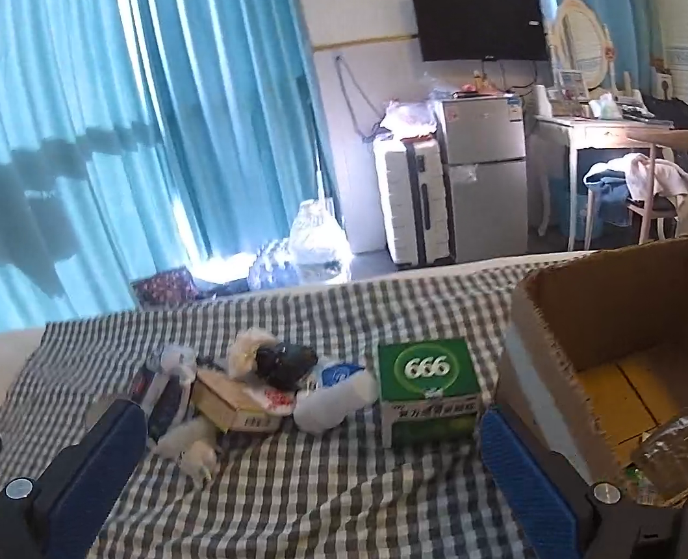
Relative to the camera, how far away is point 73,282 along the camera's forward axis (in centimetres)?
120.0

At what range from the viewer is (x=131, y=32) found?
5.514 ft

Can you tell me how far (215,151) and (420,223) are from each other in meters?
1.213

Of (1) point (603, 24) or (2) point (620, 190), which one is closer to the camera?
(2) point (620, 190)

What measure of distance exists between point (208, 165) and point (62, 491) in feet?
7.619

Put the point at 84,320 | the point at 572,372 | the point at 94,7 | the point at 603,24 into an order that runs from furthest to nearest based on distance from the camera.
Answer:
the point at 603,24, the point at 94,7, the point at 84,320, the point at 572,372

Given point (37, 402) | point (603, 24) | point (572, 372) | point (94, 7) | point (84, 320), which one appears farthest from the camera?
point (603, 24)

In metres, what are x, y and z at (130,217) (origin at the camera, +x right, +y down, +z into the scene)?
(-1.038, -0.313, 1.755)

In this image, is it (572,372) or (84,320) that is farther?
(84,320)

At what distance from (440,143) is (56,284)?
65.32 inches

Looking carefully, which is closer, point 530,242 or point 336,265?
point 336,265

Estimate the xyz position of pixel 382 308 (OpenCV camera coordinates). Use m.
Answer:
(0.054, 0.039, 0.553)

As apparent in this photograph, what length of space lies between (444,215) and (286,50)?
1.191 meters

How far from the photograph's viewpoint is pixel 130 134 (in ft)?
5.723

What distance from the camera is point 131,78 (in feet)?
5.704

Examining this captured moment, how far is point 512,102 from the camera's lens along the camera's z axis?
1596mm

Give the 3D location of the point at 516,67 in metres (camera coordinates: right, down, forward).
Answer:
(0.957, -1.157, 1.829)

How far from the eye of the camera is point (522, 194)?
178.6 centimetres

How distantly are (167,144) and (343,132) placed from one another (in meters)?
0.997

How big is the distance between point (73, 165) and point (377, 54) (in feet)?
5.038

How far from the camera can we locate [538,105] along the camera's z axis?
1.803m

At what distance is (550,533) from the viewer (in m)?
0.065

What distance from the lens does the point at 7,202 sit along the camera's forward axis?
0.885 meters
